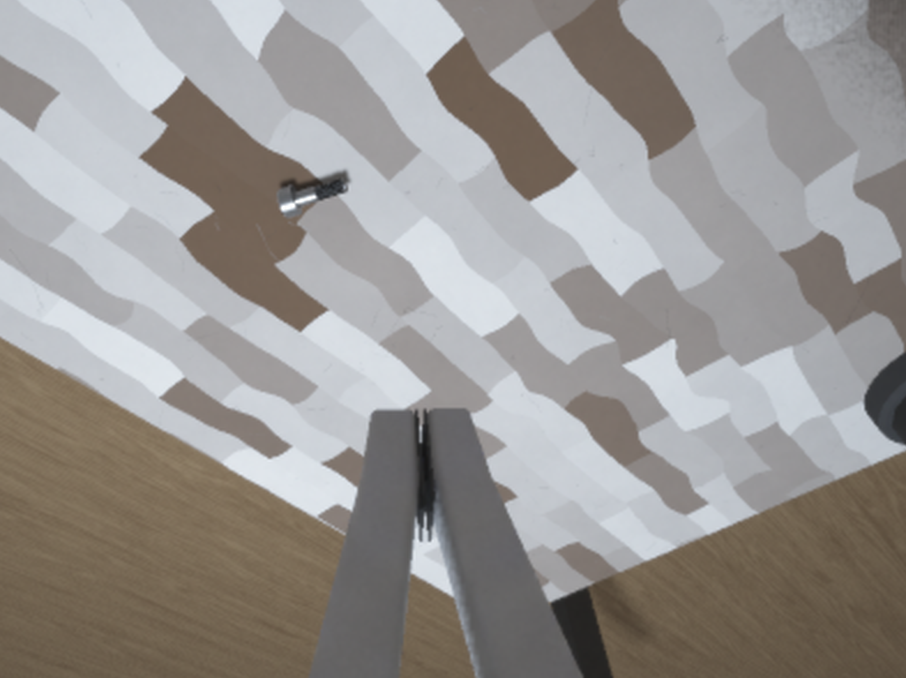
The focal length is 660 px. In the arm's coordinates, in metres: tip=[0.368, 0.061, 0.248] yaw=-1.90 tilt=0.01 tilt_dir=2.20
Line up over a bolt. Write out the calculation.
Bolt: at (307, 197)
Spot straight below the gripper: (390, 70)
Offset right in the image ≈ -0.041 m
Offset up in the image ≈ -0.057 m
Image right, in the arm's axes = (cos(yaw), sin(yaw)) = (cos(-1.90), sin(-1.90)) = (-0.323, -0.946)
Image up, in the arm's axes = (-sin(yaw), cos(yaw)) = (0.946, -0.323)
Move = offset right * image right + offset up * image up = -0.041 * (-0.323, -0.946) + (-0.057) * (0.946, -0.323) = (-0.041, 0.057) m
Goal = tip + move = (0.368, 0.061) + (-0.041, 0.057) = (0.327, 0.118) m
Distance to move = sqrt((-0.041)^2 + 0.057^2) = 0.070 m
Lined up already (within 0.02 m)? 0.070 >= 0.02, so no
